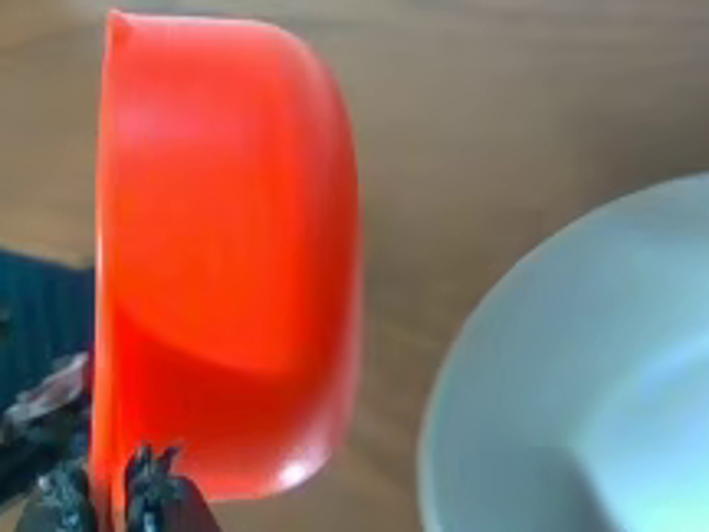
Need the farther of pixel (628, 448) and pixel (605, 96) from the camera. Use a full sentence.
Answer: Between pixel (628, 448) and pixel (605, 96), the more distant from the lens is pixel (605, 96).
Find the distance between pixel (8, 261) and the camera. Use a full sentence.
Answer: The camera is separated from pixel (8, 261) by 0.15 m.
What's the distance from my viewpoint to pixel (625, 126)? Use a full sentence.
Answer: The z-distance from the camera to pixel (625, 126) is 0.41 m.
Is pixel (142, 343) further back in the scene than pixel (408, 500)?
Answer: nope
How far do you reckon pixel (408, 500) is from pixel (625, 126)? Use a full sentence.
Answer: Between pixel (408, 500) and pixel (625, 126), the distance is 0.15 m.
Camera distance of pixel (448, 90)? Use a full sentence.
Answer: The distance between the camera and pixel (448, 90) comes out to 0.47 m.
